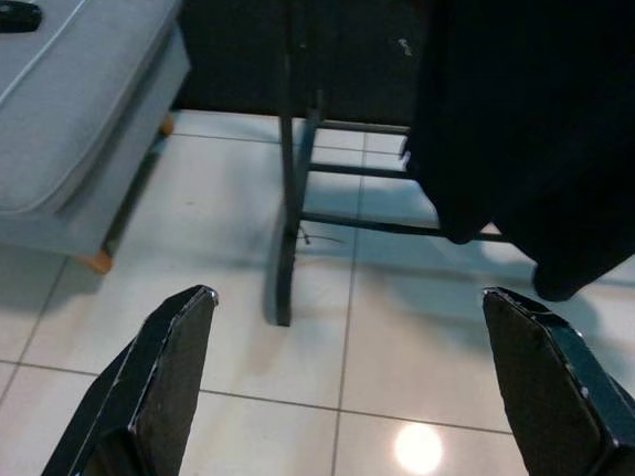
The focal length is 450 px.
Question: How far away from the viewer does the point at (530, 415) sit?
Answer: 8.5 centimetres

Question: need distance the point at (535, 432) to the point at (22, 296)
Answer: 101.0 centimetres

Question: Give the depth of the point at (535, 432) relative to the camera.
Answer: 8.4 centimetres

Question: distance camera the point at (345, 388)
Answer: 77.2 centimetres

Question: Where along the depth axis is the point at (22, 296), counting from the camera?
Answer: 87.7 centimetres

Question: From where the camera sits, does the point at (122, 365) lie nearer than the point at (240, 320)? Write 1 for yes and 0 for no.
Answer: 1

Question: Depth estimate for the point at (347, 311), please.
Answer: 84.4 centimetres

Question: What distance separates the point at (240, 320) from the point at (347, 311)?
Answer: 20.1 centimetres

